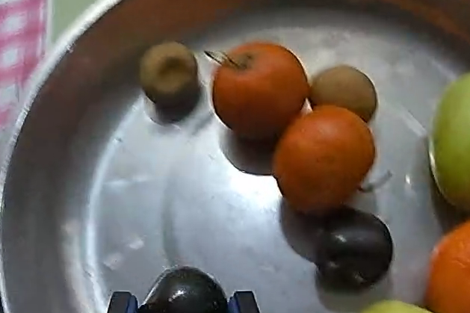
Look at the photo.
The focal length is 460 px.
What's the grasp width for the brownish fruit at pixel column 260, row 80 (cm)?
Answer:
about 3.4 cm
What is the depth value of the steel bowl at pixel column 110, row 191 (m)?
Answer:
about 0.181 m
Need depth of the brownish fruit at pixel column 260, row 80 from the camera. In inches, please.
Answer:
about 5.9 in
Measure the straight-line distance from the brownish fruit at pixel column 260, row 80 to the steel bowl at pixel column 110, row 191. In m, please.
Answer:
about 0.073 m
